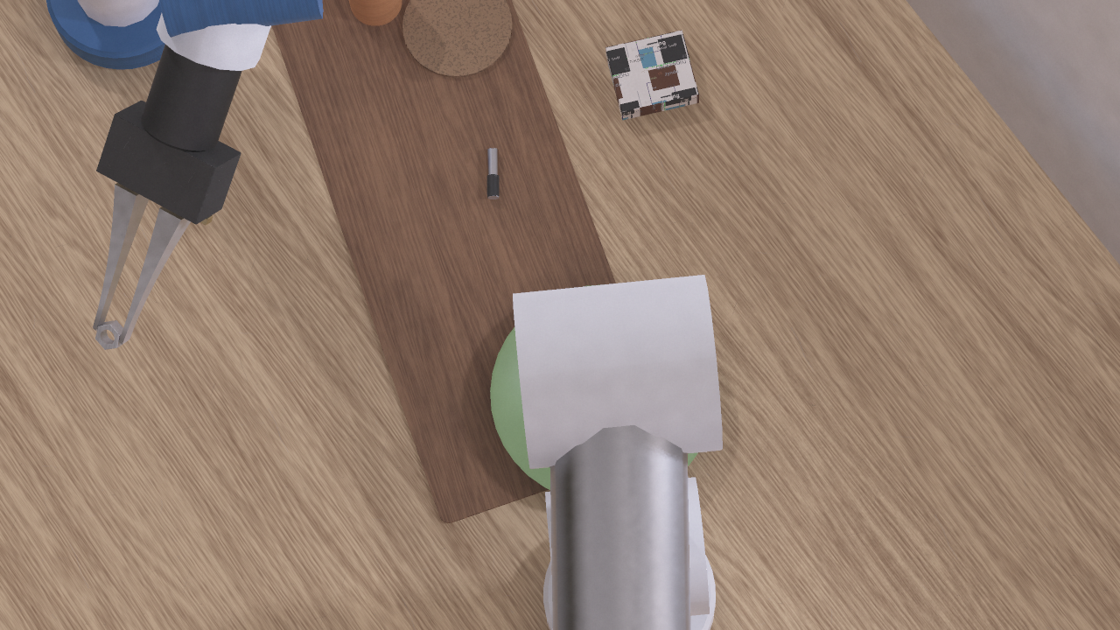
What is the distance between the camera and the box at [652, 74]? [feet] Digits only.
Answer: 8.8
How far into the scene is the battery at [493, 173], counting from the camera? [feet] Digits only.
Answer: 8.8
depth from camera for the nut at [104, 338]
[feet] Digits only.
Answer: 7.7
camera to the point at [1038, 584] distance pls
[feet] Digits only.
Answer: 8.4
